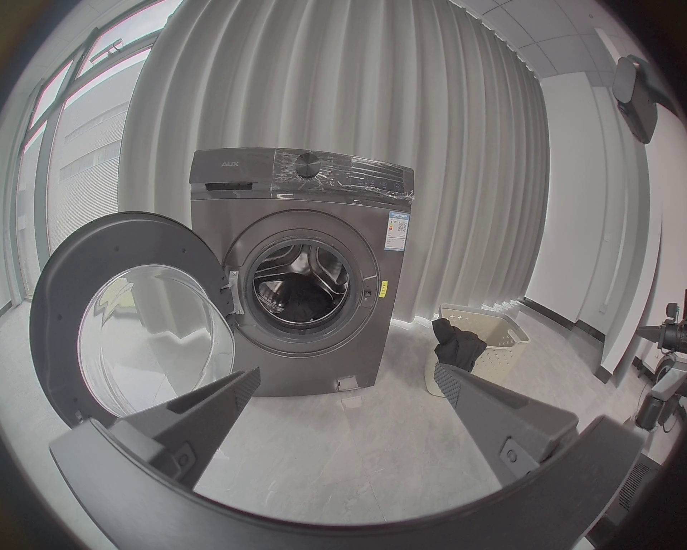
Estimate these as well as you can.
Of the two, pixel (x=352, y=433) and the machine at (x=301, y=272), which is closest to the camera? Pixel (x=352, y=433) is in front.
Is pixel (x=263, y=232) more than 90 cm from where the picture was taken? no
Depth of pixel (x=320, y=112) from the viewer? About 71.6 cm.
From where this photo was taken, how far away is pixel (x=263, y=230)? That's 43.3 cm.
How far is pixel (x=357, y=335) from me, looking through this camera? Roughly 59.6 cm.
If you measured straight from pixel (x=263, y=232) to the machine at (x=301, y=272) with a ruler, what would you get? It's about 35.1 cm.
